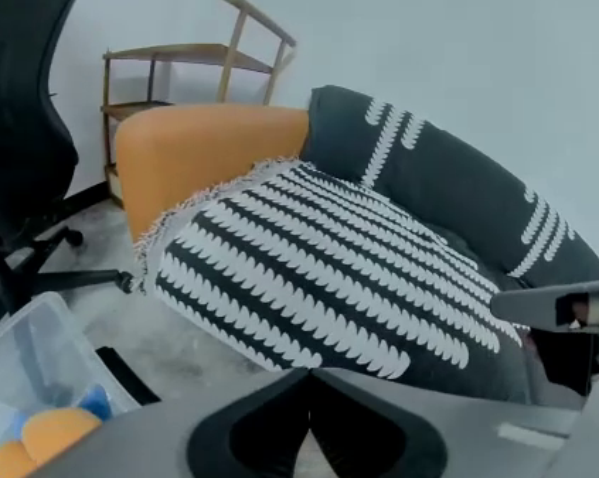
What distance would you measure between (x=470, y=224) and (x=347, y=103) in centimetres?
48.9

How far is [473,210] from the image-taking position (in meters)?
0.496

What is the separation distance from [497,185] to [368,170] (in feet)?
1.233

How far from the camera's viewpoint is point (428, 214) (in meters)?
0.550

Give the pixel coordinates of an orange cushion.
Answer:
(210, 149)

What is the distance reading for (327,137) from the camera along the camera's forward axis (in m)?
0.601

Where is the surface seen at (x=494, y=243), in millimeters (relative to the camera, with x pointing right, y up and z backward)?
(568, 2, -491)

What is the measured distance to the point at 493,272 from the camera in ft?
1.629

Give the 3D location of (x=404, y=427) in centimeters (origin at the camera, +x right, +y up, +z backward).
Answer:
(3.2, -5.7, -4.6)

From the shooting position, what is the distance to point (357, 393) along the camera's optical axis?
6.8cm

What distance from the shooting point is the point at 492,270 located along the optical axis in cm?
49.9

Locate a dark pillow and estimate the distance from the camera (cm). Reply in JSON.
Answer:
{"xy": [479, 198], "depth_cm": 48.6}

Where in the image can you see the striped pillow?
(332, 279)

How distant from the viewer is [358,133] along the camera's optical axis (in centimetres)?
57.5

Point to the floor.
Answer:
[189,351]

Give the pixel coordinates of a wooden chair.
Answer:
(196, 60)

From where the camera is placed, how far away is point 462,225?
0.518 m

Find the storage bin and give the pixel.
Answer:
[31,333]
